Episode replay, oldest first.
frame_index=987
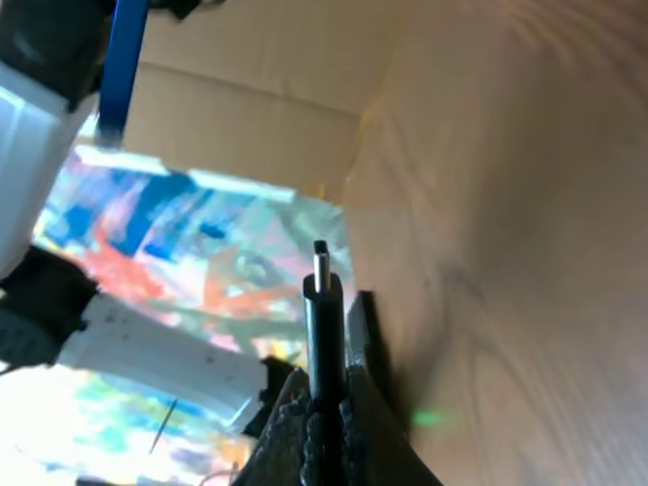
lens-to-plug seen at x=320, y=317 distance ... 4 inches
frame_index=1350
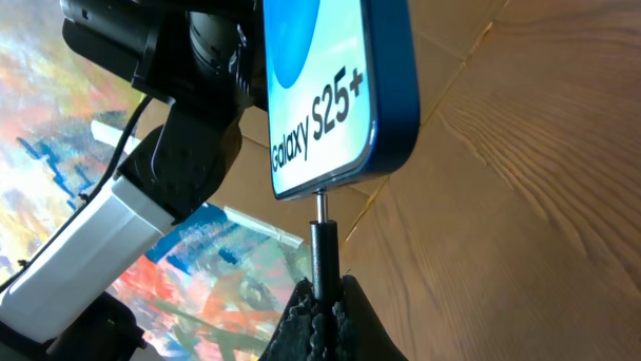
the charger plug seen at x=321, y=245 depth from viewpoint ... 3 inches
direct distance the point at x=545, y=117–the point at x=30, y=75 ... 43 inches
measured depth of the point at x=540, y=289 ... 14 inches
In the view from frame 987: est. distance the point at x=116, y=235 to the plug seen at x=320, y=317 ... 43 inches
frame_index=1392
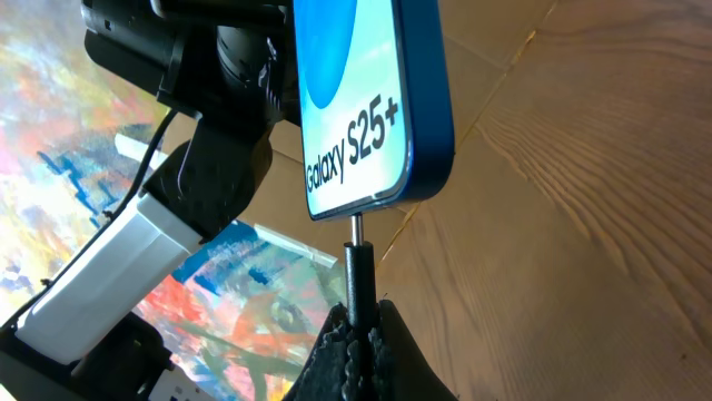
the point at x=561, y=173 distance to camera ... 18 inches
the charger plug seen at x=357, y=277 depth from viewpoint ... 3 inches
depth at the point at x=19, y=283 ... 43 inches
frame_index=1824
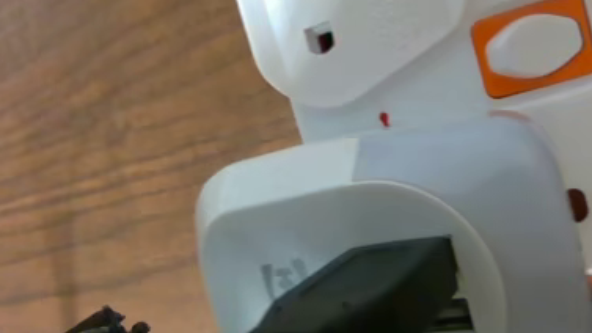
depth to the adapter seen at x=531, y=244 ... 3 inches
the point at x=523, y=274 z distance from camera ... 3 inches
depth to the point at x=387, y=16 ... 4 inches
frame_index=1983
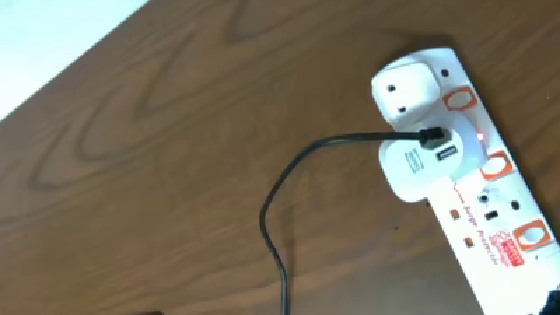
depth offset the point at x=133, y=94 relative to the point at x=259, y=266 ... 3 inches
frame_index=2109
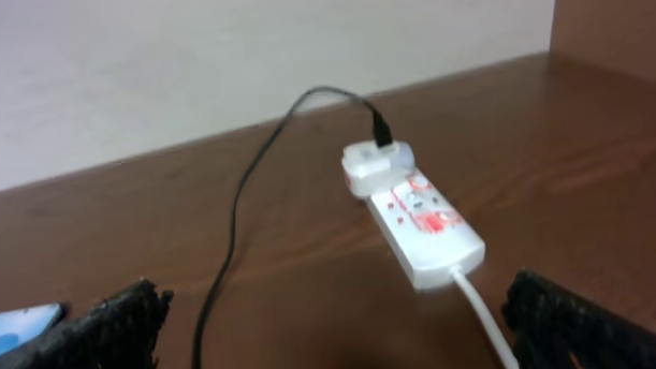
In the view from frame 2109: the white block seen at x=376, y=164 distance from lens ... 13 inches
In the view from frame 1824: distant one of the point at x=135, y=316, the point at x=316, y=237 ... the point at x=135, y=316
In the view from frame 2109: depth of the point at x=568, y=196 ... 13 inches
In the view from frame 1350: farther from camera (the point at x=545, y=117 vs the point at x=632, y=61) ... the point at x=545, y=117
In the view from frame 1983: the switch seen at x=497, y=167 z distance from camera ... 13 inches
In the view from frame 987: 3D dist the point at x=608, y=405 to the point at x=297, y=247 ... 35 inches
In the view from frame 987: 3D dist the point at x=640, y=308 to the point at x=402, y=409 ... 12 inches
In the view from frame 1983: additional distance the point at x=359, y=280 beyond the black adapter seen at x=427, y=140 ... 3 inches
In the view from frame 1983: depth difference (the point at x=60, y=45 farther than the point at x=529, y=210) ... 8 inches
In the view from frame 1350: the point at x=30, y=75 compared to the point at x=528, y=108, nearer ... the point at x=528, y=108
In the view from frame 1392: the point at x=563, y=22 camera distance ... 24 inches
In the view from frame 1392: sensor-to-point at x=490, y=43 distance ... 28 inches
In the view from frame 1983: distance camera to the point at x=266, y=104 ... 17 inches
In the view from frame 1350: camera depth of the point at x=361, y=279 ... 30 inches
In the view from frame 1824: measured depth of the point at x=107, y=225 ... 7 inches
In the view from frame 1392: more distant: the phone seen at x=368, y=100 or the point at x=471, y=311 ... the point at x=471, y=311
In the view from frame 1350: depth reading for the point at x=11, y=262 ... 42 inches
